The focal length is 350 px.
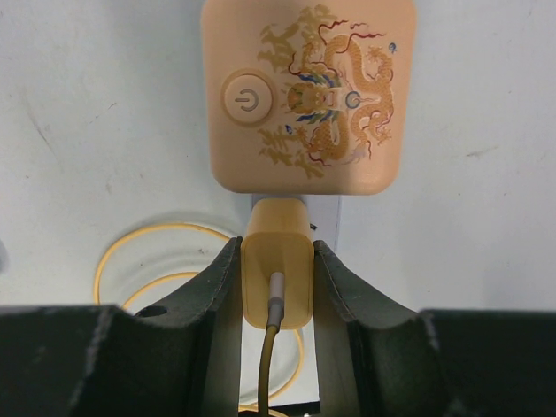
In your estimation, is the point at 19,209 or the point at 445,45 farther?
the point at 19,209

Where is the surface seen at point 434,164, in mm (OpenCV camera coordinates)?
(84, -24, 184)

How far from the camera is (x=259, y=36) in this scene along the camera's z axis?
0.291 ft

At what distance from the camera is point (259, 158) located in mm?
100

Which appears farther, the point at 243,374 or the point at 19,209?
the point at 243,374

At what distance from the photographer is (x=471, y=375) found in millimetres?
31

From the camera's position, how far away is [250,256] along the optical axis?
0.423 ft

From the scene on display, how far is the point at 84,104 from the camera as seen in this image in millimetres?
183

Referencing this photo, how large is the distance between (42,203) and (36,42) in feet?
0.29

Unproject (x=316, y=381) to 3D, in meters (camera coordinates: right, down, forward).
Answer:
(0.028, 0.123, 0.245)

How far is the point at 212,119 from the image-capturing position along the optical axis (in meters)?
0.10

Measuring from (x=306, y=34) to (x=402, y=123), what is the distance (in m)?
0.04

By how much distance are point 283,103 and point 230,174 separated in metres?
0.03

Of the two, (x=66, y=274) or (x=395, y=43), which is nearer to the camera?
(x=395, y=43)

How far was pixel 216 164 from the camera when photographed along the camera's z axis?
0.10 meters

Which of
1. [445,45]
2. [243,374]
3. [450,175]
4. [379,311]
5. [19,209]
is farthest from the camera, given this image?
[243,374]

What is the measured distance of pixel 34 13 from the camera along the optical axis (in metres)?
0.17

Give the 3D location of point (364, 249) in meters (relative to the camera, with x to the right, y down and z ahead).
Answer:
(0.051, 0.024, 0.205)

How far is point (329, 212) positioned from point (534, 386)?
14.0 cm

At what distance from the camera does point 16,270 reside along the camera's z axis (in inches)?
8.80

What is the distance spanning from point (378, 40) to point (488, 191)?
0.14 m

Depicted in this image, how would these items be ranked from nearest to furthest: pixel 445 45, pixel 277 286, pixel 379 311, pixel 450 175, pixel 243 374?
1. pixel 379 311
2. pixel 277 286
3. pixel 445 45
4. pixel 450 175
5. pixel 243 374

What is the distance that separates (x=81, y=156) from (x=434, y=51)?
7.60 inches
